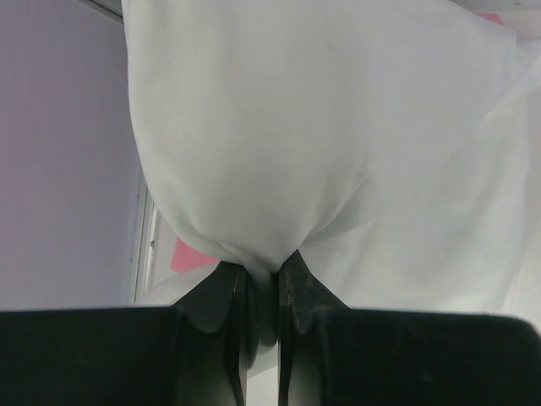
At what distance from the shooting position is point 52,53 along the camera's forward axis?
314 millimetres

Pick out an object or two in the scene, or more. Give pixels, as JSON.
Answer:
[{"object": "white t-shirt", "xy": [316, 127]}, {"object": "pink t-shirt", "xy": [188, 256]}]

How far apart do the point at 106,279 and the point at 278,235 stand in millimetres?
358

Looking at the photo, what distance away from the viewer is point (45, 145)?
0.33 m

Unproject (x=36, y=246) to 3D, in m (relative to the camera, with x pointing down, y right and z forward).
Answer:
(0.041, -0.218, 0.336)

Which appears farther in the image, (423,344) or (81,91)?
(81,91)

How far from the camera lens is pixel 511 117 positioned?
9.78 inches

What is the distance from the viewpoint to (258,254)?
0.406ft

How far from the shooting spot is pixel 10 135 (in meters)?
0.30

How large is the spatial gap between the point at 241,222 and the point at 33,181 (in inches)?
11.27

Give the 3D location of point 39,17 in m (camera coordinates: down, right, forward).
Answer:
(-0.154, -0.192, 0.298)

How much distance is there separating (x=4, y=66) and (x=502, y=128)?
14.78 inches

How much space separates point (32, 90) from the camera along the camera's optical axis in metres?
0.30

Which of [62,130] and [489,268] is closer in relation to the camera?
[489,268]

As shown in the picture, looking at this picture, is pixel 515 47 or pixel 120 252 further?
pixel 120 252

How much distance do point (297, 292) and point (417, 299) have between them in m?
0.20

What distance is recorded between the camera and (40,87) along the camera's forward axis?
0.31 metres

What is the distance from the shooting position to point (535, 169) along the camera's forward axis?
244mm
